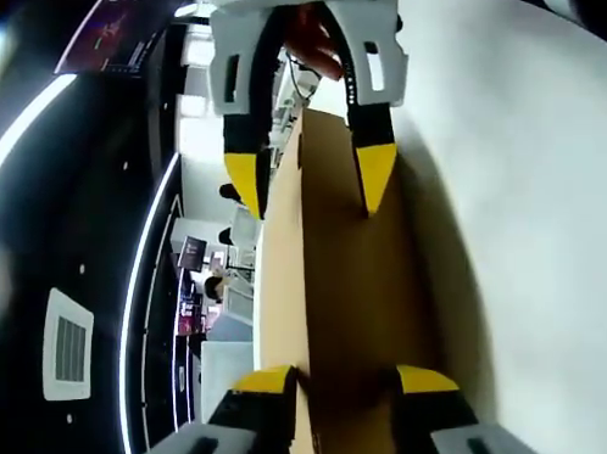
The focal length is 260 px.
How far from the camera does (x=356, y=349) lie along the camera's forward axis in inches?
4.63

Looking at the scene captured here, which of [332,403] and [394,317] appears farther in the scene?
[394,317]

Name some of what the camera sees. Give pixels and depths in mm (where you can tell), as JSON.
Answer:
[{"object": "white table", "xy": [564, 206]}, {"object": "brown cardboard shoe box", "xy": [337, 314], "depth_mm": 124}]

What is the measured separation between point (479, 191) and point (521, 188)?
31 mm

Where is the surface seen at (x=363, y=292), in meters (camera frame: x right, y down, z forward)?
(0.033, 0.036, 0.135)

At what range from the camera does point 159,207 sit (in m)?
4.791

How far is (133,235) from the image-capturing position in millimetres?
3688

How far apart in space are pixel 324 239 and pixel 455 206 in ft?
0.300

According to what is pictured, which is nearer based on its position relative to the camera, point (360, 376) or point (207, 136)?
point (360, 376)

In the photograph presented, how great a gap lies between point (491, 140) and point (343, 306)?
13.9cm

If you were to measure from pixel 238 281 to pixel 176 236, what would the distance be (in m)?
3.918

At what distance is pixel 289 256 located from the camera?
15.6 cm

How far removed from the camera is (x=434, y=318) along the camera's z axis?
14.1cm

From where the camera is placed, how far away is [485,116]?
13.0 centimetres

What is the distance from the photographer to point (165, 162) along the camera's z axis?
4.666 meters

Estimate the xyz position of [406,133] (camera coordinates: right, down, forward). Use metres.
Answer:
(0.094, -0.092, 0.219)

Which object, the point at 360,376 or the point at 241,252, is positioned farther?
the point at 241,252

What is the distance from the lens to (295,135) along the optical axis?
0.197 m
